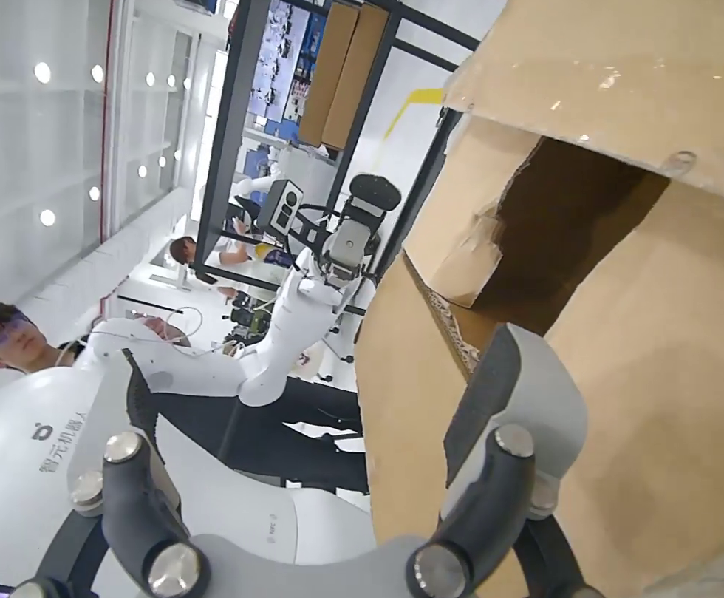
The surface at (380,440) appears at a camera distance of 27.8 cm.
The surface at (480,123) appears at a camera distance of 29.1 cm.
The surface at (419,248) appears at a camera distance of 31.2 cm.
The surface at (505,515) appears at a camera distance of 6.4 cm.
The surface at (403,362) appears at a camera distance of 28.6 cm.
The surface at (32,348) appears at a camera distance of 90.4 cm.
